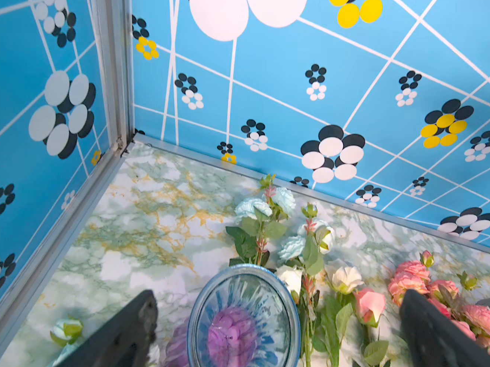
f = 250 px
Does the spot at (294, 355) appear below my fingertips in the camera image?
Yes.
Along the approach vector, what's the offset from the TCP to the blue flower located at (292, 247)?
29.6 centimetres.
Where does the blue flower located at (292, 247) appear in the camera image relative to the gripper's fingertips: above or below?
Above.
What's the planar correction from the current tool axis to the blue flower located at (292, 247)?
Right by 3.7 centimetres / down by 26.5 centimetres.
